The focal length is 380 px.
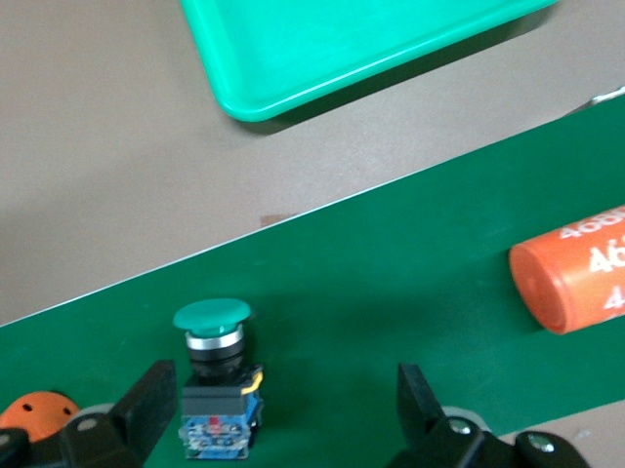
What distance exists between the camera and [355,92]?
27.5 cm

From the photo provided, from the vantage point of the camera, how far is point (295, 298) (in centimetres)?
21.0

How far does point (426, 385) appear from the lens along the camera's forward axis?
12.9cm

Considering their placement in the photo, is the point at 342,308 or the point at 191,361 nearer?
the point at 191,361

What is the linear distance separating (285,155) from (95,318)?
0.164 meters

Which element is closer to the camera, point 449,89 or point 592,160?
point 592,160

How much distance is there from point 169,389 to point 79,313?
11.6 centimetres

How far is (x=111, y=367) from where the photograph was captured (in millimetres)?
221

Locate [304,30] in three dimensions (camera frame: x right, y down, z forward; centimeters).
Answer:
(-0.8, -15.1, 27.7)

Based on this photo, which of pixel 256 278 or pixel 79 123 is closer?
pixel 256 278

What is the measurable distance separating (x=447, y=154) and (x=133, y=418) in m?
0.244

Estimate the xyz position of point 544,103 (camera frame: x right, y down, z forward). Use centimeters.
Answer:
(16.1, -9.3, 26.3)

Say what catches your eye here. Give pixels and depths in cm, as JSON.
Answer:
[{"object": "green tray", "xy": [322, 50], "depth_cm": 27.6}, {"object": "dark-green belt", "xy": [391, 284], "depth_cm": 20.5}, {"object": "green-capped button", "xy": [218, 367], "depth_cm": 18.2}]

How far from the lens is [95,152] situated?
295 millimetres

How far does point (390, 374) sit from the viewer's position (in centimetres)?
20.5

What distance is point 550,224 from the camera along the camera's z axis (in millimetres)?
197

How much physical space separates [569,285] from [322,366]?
0.414 feet

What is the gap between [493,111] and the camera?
26.6 cm
